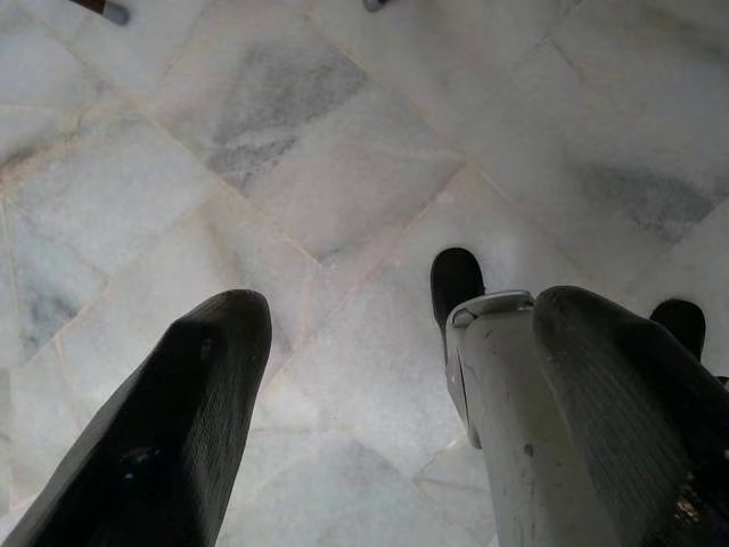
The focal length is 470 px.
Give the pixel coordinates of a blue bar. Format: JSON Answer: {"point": null}
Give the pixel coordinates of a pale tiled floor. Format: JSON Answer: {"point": [285, 172]}
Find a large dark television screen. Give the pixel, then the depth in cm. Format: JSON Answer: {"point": null, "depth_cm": null}
